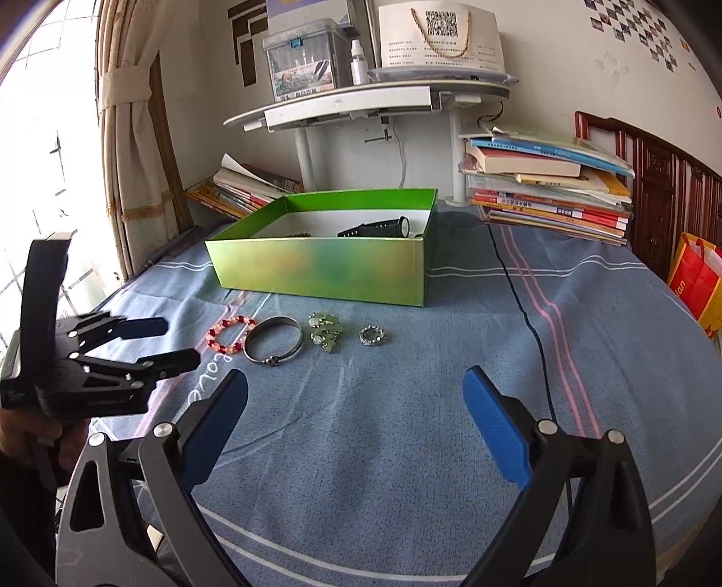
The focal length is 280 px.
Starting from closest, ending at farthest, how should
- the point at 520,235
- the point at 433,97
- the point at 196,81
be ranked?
the point at 433,97 < the point at 520,235 < the point at 196,81

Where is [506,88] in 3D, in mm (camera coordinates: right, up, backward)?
(210, 288, -268)

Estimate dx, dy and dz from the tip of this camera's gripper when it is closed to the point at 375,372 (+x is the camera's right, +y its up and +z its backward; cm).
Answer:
(1.3, -2.5, -8.4)

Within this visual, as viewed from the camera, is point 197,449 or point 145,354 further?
point 145,354

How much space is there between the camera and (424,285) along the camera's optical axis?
0.869 feet

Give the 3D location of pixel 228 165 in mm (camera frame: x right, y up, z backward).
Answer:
(-282, 281, -518)

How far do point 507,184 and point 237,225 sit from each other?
0.414 m

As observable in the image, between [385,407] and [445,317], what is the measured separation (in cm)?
11.0

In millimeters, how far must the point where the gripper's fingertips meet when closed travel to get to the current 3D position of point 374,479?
77

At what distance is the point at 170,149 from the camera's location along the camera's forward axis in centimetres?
49.2

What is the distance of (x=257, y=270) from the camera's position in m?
0.317

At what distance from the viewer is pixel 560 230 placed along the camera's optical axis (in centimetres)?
36.7

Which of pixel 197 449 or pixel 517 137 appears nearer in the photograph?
pixel 197 449

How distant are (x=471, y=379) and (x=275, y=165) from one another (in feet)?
2.424

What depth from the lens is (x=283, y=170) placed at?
0.676 metres

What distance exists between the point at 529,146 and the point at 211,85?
0.812 m

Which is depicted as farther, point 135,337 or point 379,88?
point 379,88

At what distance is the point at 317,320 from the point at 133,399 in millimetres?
170

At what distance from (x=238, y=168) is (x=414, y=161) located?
0.402 m

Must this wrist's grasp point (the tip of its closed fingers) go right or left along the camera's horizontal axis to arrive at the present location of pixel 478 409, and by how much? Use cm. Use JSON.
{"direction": "right", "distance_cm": 4.5}

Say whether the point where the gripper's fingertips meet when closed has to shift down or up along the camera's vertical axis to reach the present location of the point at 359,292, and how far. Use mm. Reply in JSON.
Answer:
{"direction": "up", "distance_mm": 38}

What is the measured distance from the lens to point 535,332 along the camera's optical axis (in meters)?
0.212

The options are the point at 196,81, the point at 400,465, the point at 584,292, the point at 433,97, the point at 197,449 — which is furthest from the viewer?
the point at 196,81

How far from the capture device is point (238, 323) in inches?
11.43

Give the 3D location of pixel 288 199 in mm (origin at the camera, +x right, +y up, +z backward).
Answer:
(-125, 170, -475)

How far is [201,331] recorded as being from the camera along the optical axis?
11.20 inches

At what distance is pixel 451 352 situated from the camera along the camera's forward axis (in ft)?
0.715
